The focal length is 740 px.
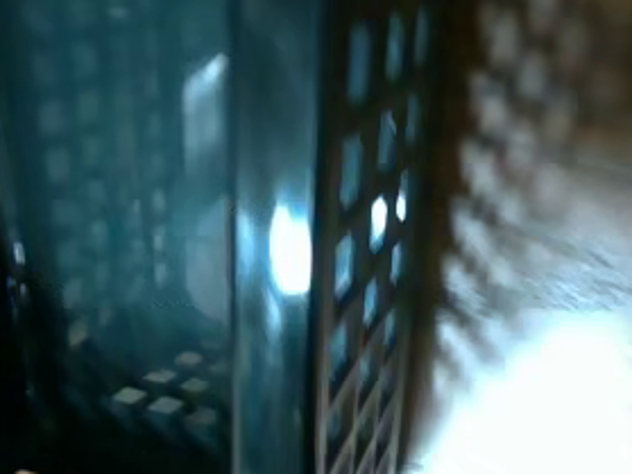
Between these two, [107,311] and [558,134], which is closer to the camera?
[558,134]

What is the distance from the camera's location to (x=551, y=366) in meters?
0.142

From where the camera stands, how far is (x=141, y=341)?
18.2 centimetres

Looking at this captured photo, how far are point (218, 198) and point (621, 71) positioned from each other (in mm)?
84

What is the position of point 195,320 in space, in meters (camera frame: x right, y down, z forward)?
(-0.027, 0.019, 0.173)

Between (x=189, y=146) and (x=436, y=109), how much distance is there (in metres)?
0.056

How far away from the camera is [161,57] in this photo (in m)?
0.156

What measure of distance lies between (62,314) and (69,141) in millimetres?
44

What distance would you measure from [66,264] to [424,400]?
0.299 feet

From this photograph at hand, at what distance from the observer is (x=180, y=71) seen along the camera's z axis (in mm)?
155

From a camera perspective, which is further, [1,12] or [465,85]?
[1,12]

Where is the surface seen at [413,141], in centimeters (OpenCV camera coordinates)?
(1.7, -1.6, 12.4)

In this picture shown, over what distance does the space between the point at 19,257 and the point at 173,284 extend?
0.043 m

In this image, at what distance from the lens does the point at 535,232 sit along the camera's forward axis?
134 mm

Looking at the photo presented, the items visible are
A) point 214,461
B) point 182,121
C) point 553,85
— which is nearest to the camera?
point 553,85

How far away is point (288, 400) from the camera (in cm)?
9.1

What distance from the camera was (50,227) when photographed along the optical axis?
18.3 cm

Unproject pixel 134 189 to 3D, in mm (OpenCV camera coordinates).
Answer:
(-39, -10, 169)

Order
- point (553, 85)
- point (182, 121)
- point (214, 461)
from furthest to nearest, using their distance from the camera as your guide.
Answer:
point (214, 461) > point (182, 121) > point (553, 85)

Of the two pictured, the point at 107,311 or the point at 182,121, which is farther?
the point at 107,311

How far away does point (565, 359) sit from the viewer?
0.460 feet

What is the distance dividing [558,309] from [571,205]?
0.070ft

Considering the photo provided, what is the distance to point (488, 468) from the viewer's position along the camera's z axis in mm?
156
